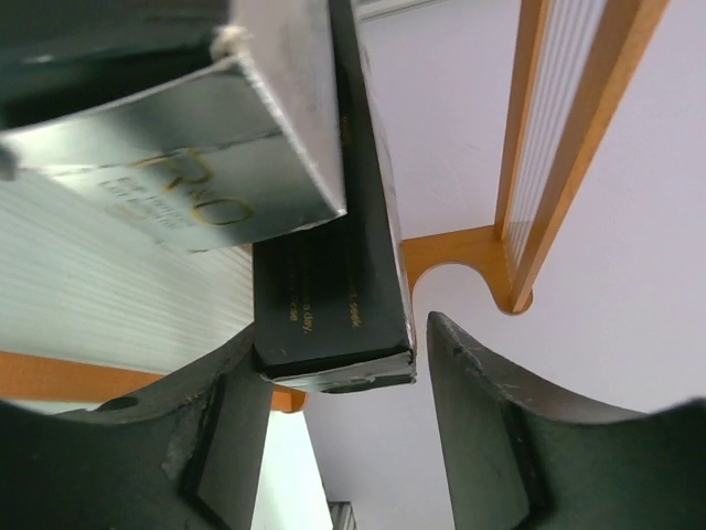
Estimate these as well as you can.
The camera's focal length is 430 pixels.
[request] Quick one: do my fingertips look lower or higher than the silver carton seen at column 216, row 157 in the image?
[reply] lower
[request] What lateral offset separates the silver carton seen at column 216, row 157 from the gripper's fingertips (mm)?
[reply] 19 mm to the left
